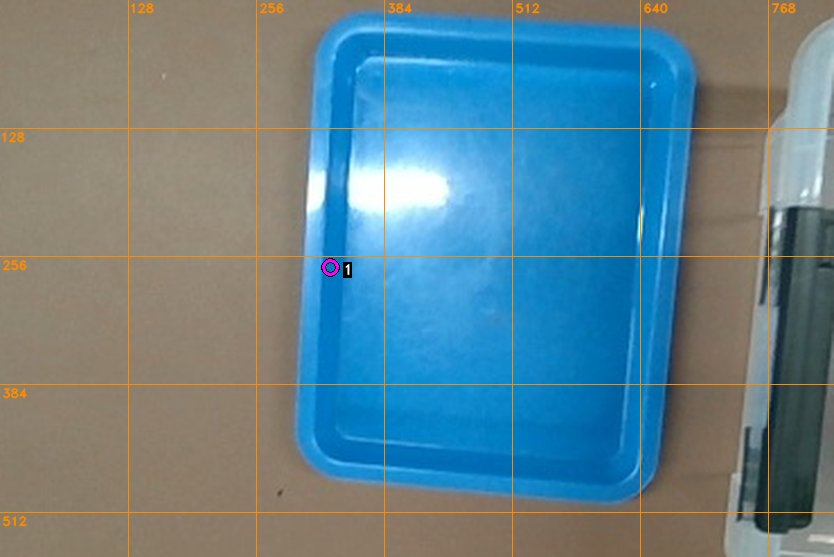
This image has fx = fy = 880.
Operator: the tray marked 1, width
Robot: About 26.4 cm
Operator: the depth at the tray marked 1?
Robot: About 63.6 cm
